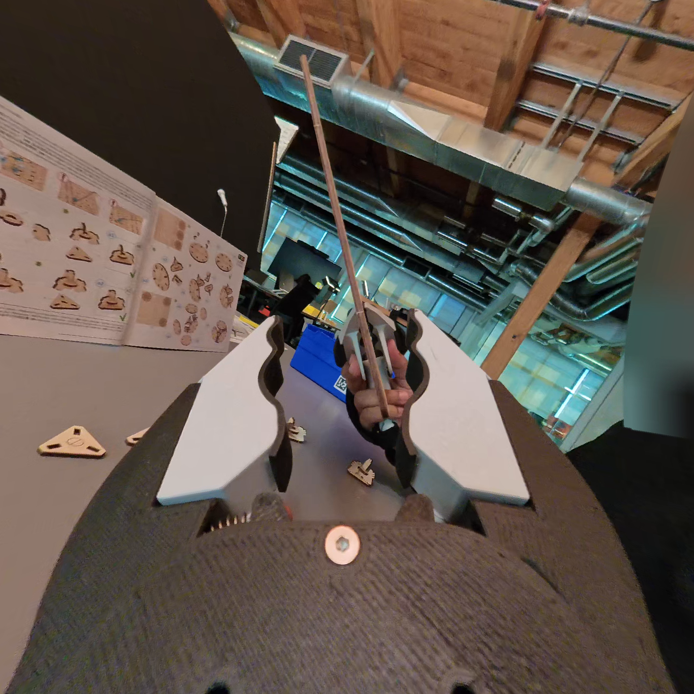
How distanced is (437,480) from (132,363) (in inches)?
12.98

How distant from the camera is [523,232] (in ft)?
12.24

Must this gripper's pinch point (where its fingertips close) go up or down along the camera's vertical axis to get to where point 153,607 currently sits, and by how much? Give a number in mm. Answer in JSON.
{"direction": "down", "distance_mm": 53}

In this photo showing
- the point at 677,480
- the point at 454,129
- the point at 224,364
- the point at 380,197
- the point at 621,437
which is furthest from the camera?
the point at 380,197

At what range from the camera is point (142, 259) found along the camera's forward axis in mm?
318

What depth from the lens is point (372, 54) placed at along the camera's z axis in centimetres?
262.8

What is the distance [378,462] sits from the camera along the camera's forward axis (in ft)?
1.38

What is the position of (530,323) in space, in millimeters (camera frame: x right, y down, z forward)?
(1738, -225, 2764)

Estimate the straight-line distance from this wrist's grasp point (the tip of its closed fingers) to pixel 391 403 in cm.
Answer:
18.7

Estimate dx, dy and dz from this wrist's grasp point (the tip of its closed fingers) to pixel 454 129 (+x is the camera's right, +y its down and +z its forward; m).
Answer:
(0.921, -1.856, 2.349)

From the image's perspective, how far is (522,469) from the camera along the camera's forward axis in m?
0.07

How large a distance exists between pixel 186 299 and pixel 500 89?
312.8cm

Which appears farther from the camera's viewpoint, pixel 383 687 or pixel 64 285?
pixel 64 285

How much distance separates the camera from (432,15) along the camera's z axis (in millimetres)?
2451

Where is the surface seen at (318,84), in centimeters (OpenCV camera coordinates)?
(-25.3, -237.2, 262.6)

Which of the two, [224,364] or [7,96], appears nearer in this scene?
[224,364]

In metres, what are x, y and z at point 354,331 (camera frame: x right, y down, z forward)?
(0.008, -0.015, 0.288)

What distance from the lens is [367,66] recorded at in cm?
290.1

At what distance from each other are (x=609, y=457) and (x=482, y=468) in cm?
36.3

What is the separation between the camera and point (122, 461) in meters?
0.07

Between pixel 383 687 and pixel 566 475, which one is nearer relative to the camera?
pixel 383 687

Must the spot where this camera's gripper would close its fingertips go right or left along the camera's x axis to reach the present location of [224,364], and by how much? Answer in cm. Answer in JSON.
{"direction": "left", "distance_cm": 4.2}

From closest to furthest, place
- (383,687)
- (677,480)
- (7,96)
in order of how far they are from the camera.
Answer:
1. (383,687)
2. (7,96)
3. (677,480)

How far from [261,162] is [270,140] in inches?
2.17

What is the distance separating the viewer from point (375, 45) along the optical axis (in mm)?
2581

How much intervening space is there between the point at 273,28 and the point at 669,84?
3544 millimetres

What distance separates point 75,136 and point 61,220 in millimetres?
77
